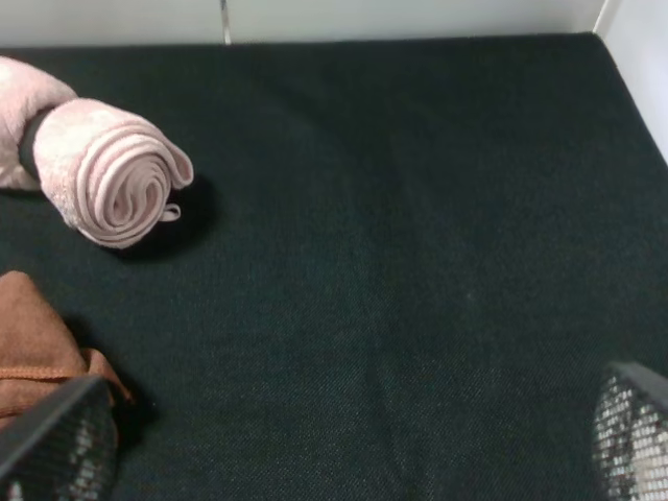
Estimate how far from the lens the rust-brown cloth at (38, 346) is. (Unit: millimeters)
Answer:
Around 355 millimeters.
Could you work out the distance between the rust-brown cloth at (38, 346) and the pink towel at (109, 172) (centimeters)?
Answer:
Around 12.0 centimeters.
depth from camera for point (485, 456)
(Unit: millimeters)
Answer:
Around 386 millimeters.
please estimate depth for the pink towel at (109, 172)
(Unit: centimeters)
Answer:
Around 41.3 centimeters.
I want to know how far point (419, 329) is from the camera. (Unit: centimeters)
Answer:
Around 43.6 centimeters.
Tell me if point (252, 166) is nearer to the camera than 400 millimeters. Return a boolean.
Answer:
False
